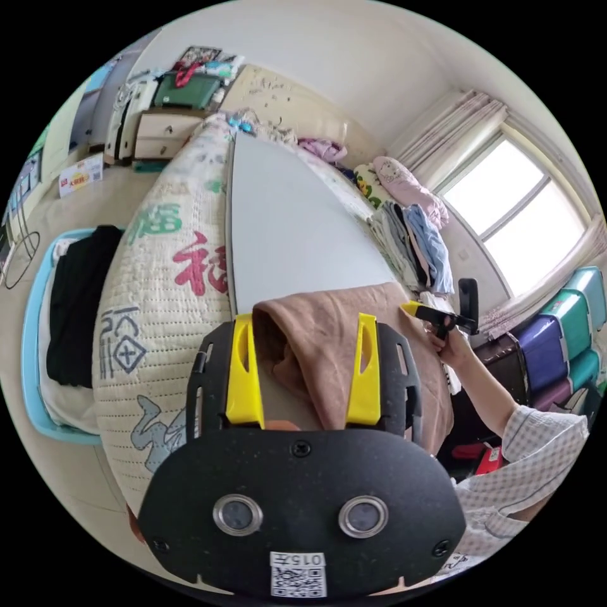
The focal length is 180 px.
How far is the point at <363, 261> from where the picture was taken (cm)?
About 49 cm.
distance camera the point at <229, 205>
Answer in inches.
About 12 in.
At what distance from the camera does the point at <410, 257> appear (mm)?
About 668 mm.
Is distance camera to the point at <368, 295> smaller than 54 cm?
Yes.
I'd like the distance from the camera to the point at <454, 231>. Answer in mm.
About 1394 mm.
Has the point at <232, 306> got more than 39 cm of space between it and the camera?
No.
